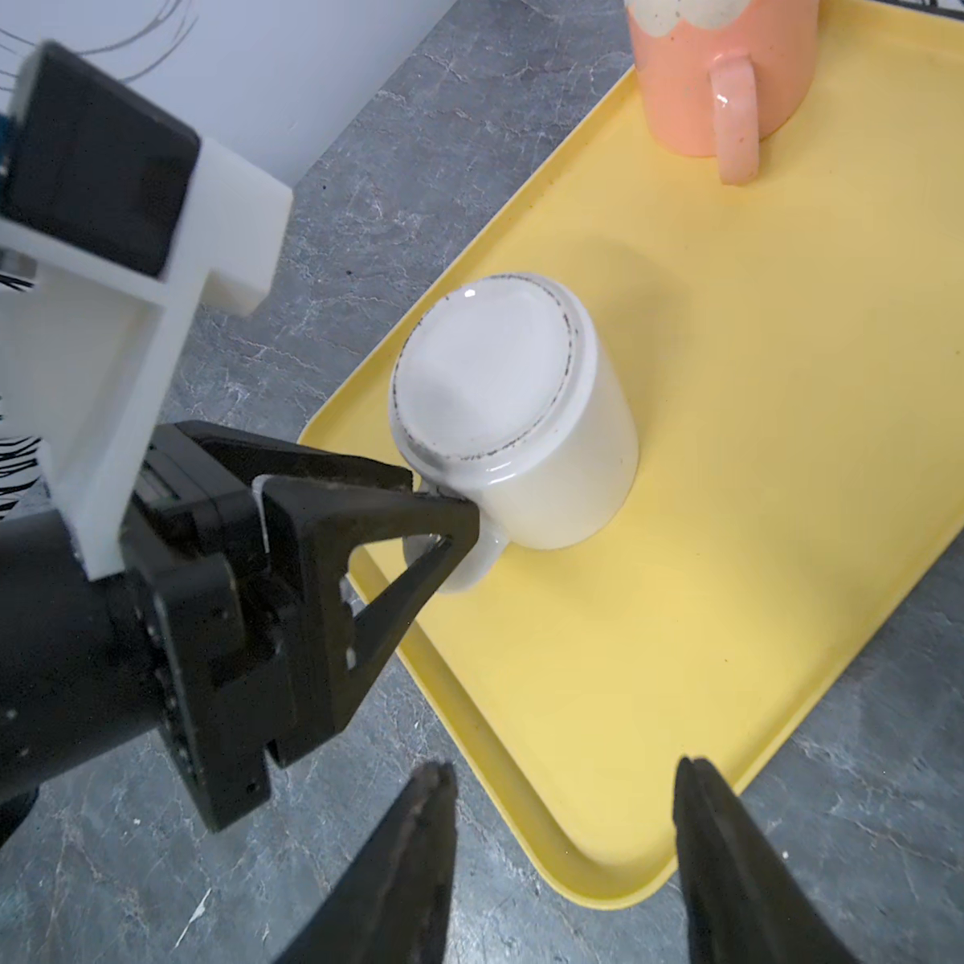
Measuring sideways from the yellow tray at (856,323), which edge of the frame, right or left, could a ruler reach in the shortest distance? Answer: Right.
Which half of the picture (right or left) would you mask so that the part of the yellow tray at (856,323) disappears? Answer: Right.
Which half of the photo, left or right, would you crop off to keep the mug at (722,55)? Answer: Left.
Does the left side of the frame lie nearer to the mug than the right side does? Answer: No.
